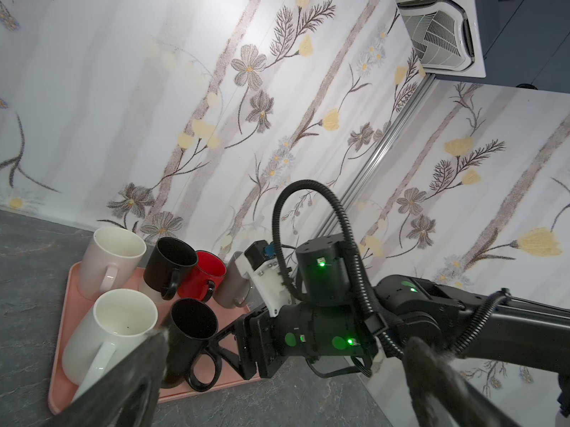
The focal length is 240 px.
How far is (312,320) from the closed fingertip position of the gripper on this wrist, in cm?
18.4

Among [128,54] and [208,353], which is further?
[128,54]

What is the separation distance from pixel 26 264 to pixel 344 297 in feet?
1.68

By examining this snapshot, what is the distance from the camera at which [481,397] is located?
0.215 feet

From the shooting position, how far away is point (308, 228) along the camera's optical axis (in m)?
1.01

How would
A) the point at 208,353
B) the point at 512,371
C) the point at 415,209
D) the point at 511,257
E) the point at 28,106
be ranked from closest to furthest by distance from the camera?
the point at 208,353, the point at 28,106, the point at 512,371, the point at 511,257, the point at 415,209

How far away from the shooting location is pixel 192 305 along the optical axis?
412 mm

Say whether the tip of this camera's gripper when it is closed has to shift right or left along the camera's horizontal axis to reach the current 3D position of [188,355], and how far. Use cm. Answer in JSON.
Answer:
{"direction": "left", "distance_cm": 14.3}

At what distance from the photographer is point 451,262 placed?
2.349 ft

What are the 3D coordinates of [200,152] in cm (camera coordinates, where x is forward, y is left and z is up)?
(64.4, 22.9, 15.6)

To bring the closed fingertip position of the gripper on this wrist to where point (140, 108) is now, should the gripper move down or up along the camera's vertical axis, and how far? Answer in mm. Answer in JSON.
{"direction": "up", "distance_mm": 272}

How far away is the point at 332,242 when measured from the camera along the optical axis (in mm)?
257

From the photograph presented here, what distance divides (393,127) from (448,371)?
1.04m

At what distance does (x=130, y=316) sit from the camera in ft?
1.17

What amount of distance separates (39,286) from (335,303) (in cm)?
46.1

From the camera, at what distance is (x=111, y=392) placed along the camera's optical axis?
66 mm

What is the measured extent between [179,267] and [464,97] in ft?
3.36

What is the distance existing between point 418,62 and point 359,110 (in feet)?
0.96

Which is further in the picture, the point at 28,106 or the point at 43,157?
the point at 43,157

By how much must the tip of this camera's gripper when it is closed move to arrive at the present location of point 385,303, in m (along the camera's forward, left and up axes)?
(0.162, -0.109, -0.040)

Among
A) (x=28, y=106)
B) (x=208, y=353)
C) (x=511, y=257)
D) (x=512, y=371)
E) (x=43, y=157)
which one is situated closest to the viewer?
(x=208, y=353)

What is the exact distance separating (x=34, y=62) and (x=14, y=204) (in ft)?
0.88

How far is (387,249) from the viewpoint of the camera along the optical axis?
85.1 centimetres

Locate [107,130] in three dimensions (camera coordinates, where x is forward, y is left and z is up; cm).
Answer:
(51.9, 38.9, 17.1)

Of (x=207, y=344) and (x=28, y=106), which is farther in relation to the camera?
(x=28, y=106)

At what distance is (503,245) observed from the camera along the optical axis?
0.65 meters

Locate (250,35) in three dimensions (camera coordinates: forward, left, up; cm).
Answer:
(57.8, 8.4, 40.8)
